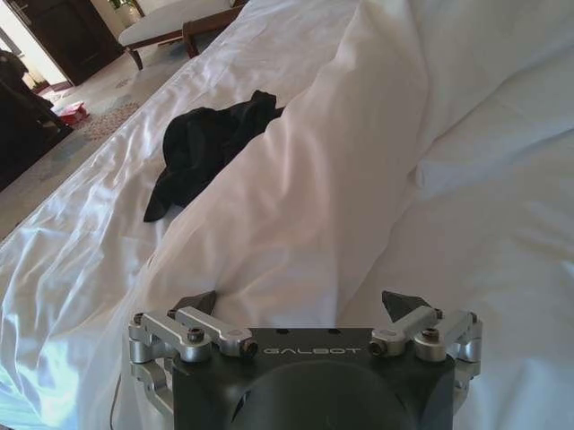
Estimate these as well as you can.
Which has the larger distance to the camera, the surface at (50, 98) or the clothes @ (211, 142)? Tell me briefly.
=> Farther: the surface at (50, 98)
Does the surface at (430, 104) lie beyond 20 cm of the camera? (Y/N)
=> Y
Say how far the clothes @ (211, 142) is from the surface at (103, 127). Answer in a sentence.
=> I'd say 282.2 cm.
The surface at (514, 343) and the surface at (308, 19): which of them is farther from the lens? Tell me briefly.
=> Farther: the surface at (308, 19)
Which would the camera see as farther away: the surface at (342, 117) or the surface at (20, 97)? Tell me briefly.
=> Probably the surface at (20, 97).
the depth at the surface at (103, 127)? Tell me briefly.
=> 299.1 cm, roughly.
